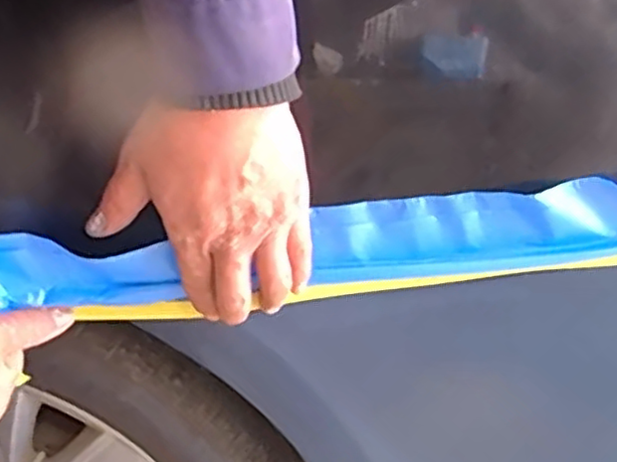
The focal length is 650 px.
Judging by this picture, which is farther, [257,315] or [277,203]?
[257,315]

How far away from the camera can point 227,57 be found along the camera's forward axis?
1.147 ft

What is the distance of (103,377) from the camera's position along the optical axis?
1.943 feet

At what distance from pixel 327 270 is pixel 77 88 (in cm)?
34.1

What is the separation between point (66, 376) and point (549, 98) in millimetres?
777

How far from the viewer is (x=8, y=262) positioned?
0.46 m

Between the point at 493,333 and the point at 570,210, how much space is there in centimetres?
12.1

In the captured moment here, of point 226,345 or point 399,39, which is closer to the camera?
point 226,345

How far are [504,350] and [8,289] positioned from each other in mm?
368

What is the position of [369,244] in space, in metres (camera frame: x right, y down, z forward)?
(0.046, 0.011, 0.481)

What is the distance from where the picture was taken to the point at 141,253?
0.45 m

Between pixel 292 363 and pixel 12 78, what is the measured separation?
0.39 m

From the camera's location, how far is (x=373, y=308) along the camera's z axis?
1.667 feet

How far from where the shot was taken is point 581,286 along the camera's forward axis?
1.608 feet

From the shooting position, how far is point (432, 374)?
1.730 feet

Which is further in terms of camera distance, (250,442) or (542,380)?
(250,442)

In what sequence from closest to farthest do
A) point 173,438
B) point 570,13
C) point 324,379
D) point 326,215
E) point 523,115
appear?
point 326,215 < point 324,379 < point 173,438 < point 570,13 < point 523,115

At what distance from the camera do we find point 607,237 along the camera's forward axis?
46.2cm

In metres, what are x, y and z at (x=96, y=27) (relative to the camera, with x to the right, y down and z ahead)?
(-0.197, -0.192, 0.650)

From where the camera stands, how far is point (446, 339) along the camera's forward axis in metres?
0.52

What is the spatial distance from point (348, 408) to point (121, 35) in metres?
0.41

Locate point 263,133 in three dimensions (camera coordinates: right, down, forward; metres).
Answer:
(-0.026, -0.058, 0.394)

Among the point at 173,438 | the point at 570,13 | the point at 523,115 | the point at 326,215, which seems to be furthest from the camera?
the point at 523,115
